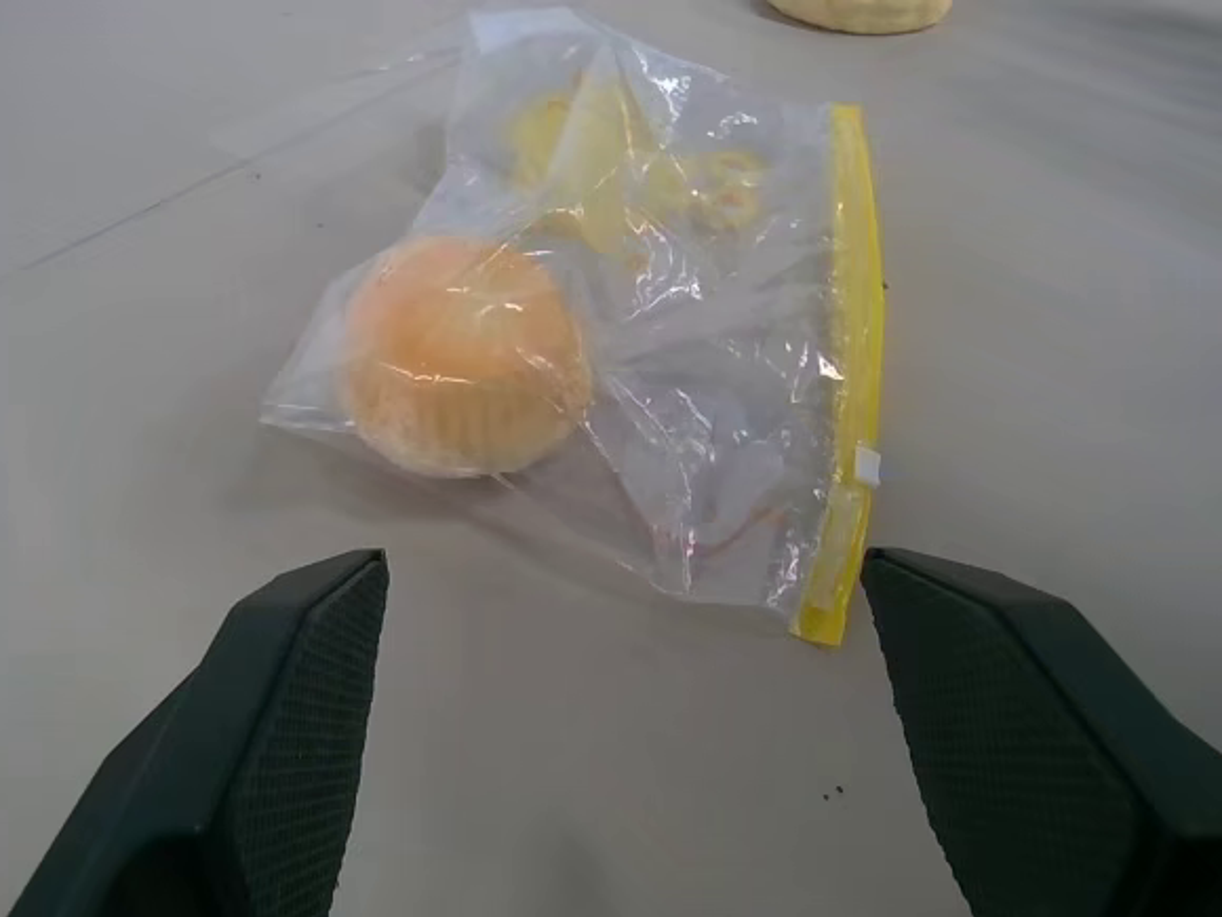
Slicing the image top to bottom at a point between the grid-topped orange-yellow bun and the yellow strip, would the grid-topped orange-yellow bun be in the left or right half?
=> Left.
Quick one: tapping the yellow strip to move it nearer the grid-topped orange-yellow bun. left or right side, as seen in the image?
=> Right.
